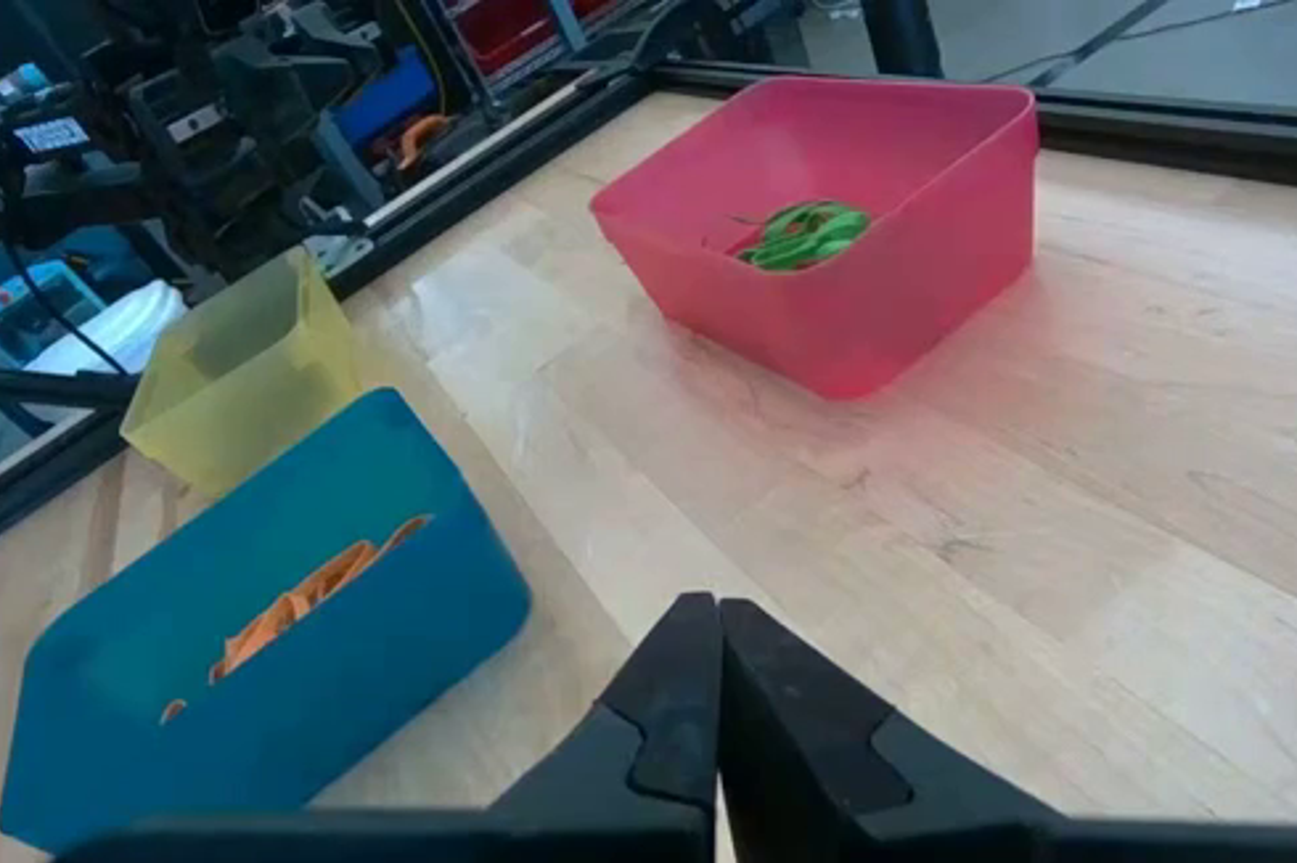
The physical width of the blue basket @ column 271, row 731 comes out to one hundred eighty millimetres.
Checking the blue basket @ column 271, row 731 against the red rectangular plastic basket @ column 917, row 149, the farther from the camera turns out to be the red rectangular plastic basket.
